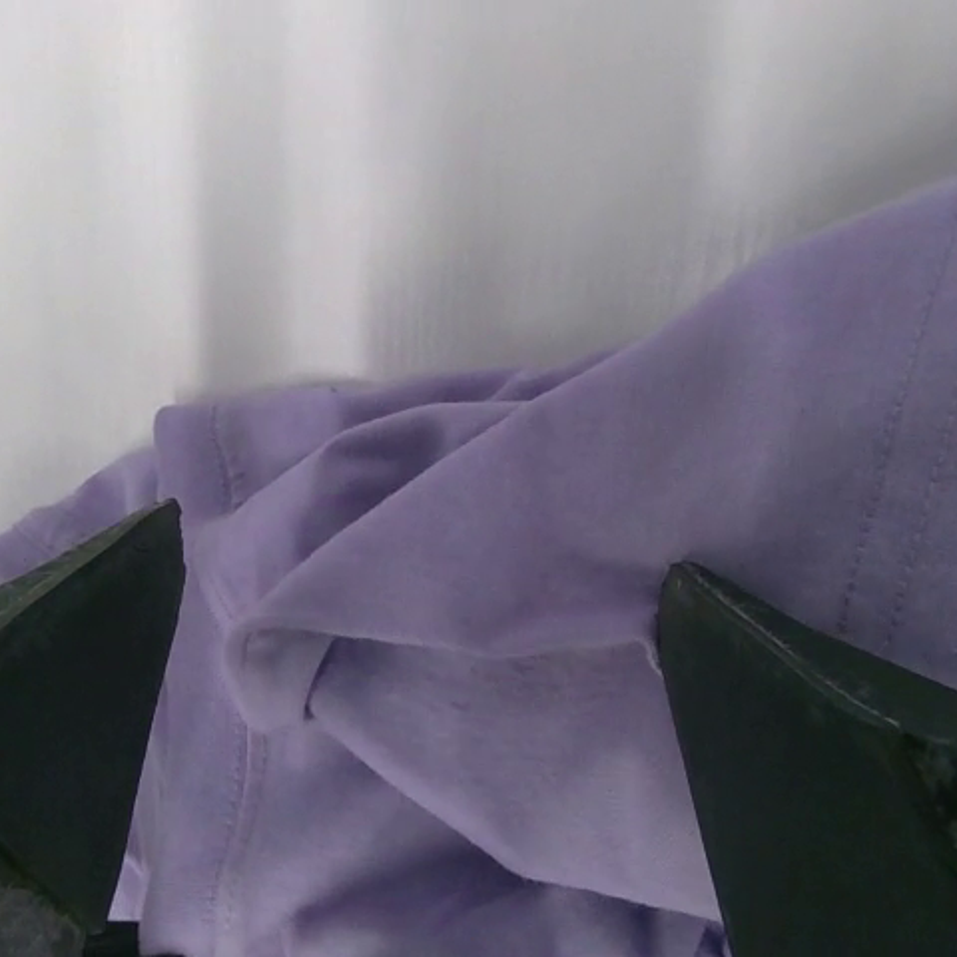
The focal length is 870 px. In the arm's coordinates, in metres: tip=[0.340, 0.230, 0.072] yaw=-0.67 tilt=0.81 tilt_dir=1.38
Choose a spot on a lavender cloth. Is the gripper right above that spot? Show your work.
Lavender cloth: pixel (936, 429)
Going straight down, the gripper lands at: (420, 573)
Error right in the picture ~ 0.077 m
Error up in the picture ~ 0.029 m
Picture right, in the arm's axes = (cos(yaw), sin(yaw)) = (cos(-0.67), sin(-0.67)) = (0.784, -0.621)
Picture up, in the arm's axes = (-sin(yaw), cos(yaw)) = (0.621, 0.784)
Move = error right * picture right + error up * picture up = 0.077 * (0.784, -0.621) + 0.029 * (0.621, 0.784) = (0.078, -0.025) m
Goal = tip + move = (0.340, 0.230) + (0.078, -0.025) = (0.418, 0.205) m
Distance to move = sqrt(0.078**2 + (-0.025)**2) = 0.082 m
Lined up (within 0.02 m)? 0.082 >= 0.02, so no
